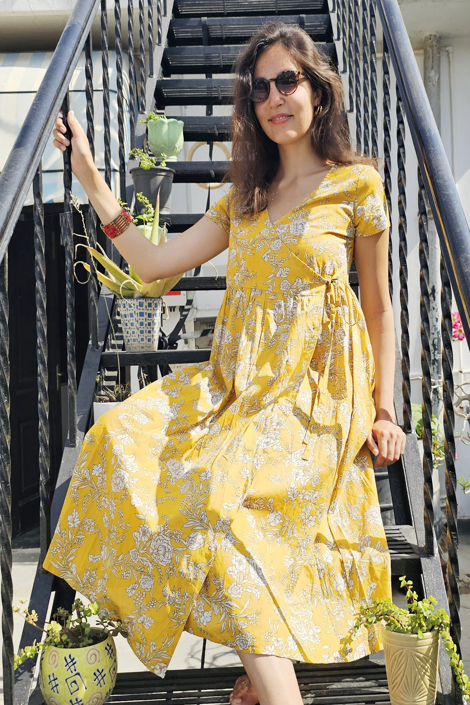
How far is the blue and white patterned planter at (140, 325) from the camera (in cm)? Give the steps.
Endpoints: (140, 298), (140, 352)
True size ≈ 17.9 cm
Size in the image = 352 - 298 = 54 px
Focal length ≈ 590 px
Depth = focal length * true size / size in the image = 590 * 17.9 / 54 = 195.6 cm
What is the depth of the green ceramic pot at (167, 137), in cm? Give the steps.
Endpoints: (165, 118), (165, 161)
True size ≈ 18.8 cm
Size in the image = 161 - 118 = 43 px
Depth = focal length * true size / size in the image = 590 * 18.8 / 43 = 258.0 cm
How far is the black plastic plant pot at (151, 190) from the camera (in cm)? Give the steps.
Endpoints: (160, 166), (160, 214)
True size ≈ 19.5 cm
Size in the image = 214 - 166 = 48 px
Depth = focal length * true size / size in the image = 590 * 19.5 / 48 = 239.7 cm
